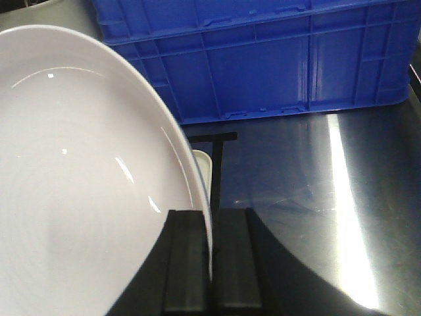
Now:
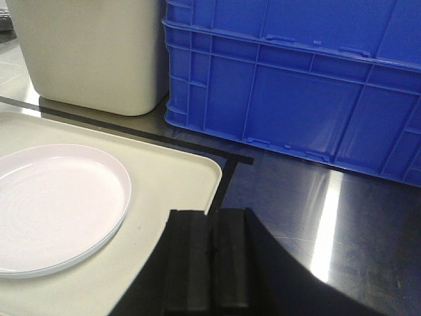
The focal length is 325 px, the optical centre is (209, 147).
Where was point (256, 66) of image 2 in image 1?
[206, 52]
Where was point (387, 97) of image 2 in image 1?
[336, 38]
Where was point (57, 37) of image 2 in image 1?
hidden
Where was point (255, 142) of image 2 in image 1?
[233, 116]
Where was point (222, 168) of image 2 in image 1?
[209, 153]
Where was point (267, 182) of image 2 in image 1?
[255, 152]
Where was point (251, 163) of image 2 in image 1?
[235, 138]
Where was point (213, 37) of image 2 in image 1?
[155, 41]
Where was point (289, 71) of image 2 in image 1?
[237, 46]
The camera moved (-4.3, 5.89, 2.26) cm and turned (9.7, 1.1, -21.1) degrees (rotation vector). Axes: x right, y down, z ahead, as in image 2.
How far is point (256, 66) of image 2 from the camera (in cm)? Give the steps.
Match in image 1: (206, 52)
Lens distortion: small
Without the rotation = (206, 52) rotated by (-9.7, -1.1, 21.1) degrees = (224, 112)
Disparity in y = 112 - 66 = 46 px
Pixels from centre = 112 - 147 = -35 px
Depth = (focal length × move down - pixels from centre × move ahead) / disparity = (325 × 5.89 - (-35) × 2.26) / 46 = (1914.25 - (-79.1)) / 46 = 1993.35 / 46 = 43.3 cm
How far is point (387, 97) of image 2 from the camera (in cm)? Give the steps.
Match in image 1: (336, 38)
Lens distortion: small
Without the rotation = (336, 38) rotated by (-9.7, -1.1, 21.1) degrees = (345, 145)
Disparity in y = 145 - 97 = 48 px
Pixels from centre = 145 - 147 = -2 px
Depth = (focal length × move down - pixels from centre × move ahead) / disparity = (325 × 5.89 - (-2) × 2.26) / 48 = (1914.25 - (-4.52)) / 48 = 1918.77 / 48 = 40.0 cm
